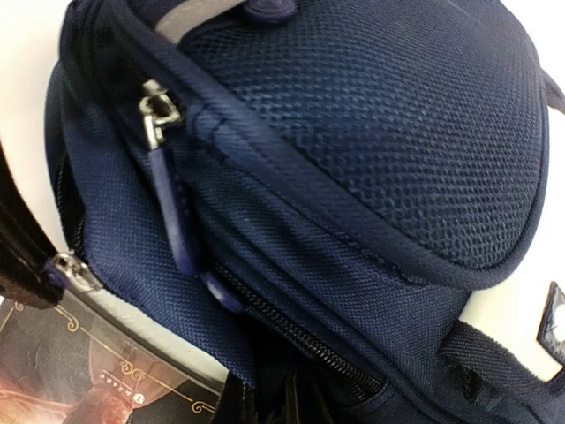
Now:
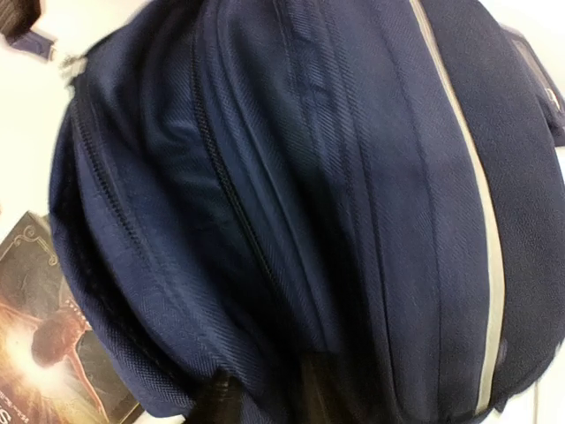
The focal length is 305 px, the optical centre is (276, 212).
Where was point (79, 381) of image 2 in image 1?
out of view
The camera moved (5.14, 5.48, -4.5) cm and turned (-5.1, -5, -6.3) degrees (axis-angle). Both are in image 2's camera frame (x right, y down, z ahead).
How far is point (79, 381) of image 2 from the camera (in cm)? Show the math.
In image 1: out of view, so can't triangulate
Estimated depth ≈ 15.2 cm
